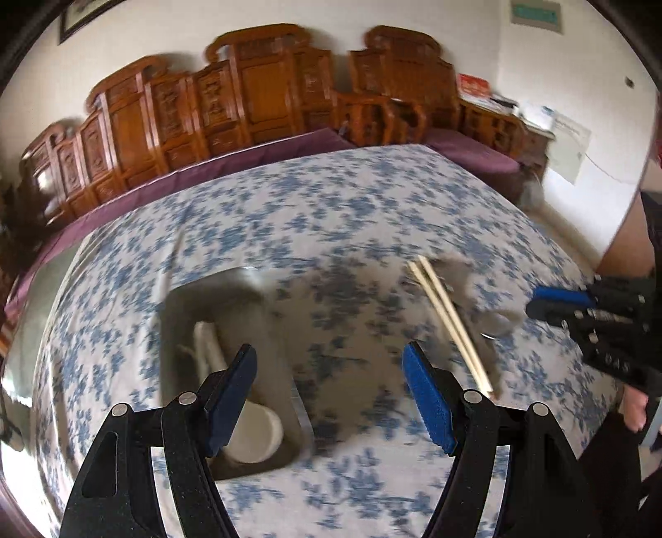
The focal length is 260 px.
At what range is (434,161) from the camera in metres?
0.589

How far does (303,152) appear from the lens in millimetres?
916

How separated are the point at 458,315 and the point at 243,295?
0.260 m

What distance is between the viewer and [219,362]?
0.739 ft

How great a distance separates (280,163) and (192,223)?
0.280m

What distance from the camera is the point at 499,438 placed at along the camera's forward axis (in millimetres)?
60

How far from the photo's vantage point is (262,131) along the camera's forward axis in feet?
3.422

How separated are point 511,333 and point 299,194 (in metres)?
0.431

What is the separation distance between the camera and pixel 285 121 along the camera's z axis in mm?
1047

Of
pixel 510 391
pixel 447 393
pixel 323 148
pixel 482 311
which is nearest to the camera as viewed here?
pixel 447 393

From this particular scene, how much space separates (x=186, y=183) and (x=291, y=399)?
3.151ft

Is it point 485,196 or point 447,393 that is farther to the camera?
point 485,196

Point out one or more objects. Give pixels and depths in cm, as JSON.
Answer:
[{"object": "metal spoon", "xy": [495, 323], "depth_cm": 26.6}, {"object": "grey rectangular utensil box", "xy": [236, 290], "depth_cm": 28.5}]

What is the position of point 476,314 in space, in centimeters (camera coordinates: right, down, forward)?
(18.0, 4.1, 27.7)

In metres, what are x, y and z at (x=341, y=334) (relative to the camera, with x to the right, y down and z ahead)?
(0.012, 0.057, 0.272)

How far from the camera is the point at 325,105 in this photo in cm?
105.0

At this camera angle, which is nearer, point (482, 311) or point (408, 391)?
point (408, 391)

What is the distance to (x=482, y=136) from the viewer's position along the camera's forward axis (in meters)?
1.089
